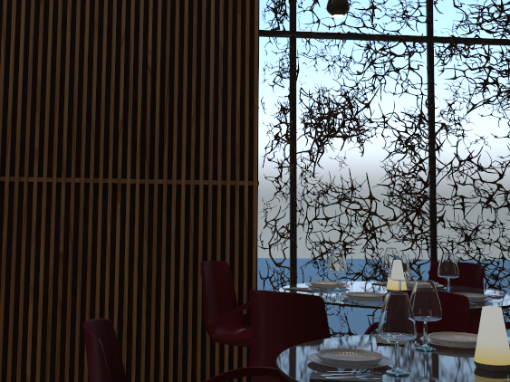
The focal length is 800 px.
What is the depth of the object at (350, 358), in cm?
316.8
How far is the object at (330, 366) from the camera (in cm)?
316.7
